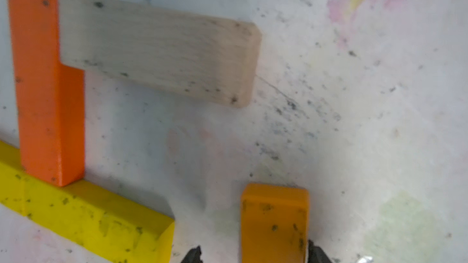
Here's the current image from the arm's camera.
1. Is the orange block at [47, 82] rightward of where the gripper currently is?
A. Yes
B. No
B.
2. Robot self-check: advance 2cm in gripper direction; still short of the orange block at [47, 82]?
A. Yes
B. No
A.
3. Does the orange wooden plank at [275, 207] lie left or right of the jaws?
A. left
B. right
B.
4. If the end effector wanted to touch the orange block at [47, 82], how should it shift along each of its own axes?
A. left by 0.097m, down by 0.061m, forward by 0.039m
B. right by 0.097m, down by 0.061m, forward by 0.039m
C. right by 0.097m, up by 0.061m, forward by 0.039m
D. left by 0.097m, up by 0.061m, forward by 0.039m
D.
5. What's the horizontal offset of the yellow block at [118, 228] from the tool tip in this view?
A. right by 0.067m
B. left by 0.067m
B.
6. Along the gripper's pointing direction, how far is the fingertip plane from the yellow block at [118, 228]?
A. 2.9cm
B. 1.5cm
B.
